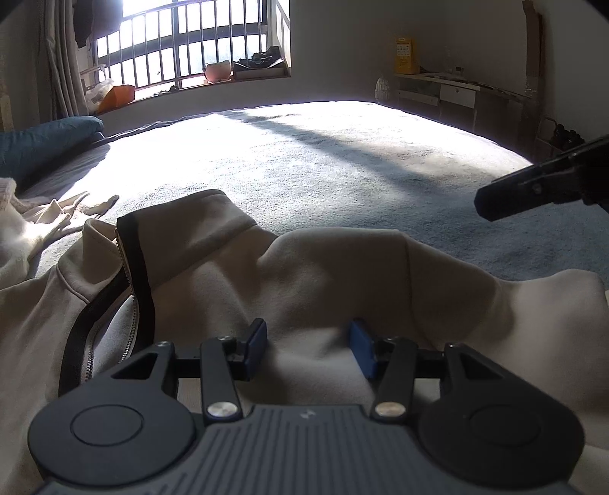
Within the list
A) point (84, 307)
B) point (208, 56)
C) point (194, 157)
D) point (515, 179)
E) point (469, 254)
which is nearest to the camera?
point (515, 179)

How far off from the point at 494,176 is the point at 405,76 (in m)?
1.542

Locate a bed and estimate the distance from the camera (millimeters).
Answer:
[343, 160], 389 millimeters

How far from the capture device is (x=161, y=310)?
16.1cm

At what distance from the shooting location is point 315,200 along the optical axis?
0.946 feet

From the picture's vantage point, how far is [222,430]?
53 mm

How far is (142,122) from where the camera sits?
144.8 centimetres

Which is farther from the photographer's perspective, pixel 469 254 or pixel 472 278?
pixel 469 254

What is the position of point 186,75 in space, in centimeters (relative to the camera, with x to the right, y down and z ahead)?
(-106.3, -159.6, 192.0)

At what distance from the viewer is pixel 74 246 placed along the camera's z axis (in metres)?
0.202

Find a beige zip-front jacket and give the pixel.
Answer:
(324, 282)

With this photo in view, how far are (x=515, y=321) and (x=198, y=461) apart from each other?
178 mm

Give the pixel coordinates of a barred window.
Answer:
(198, 46)

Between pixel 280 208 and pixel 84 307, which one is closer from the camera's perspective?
pixel 84 307

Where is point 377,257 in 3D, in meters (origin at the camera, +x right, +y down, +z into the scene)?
(0.039, -0.001, 0.156)

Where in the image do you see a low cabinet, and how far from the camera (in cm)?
(457,99), 122.4 cm

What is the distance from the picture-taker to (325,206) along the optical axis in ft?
0.908

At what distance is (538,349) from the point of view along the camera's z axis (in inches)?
4.90

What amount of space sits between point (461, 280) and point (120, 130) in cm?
202.2

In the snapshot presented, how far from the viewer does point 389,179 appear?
13.00 inches

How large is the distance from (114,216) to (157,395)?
321 mm
